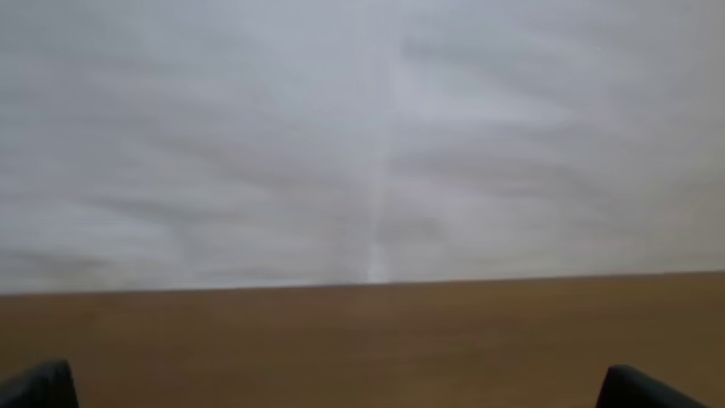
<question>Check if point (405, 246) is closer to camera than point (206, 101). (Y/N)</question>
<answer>N</answer>
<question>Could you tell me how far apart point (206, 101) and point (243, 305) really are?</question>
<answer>238 mm</answer>
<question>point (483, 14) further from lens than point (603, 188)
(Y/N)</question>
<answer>N</answer>
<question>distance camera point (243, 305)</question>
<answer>629 mm</answer>
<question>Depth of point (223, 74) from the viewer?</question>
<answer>586 mm</answer>
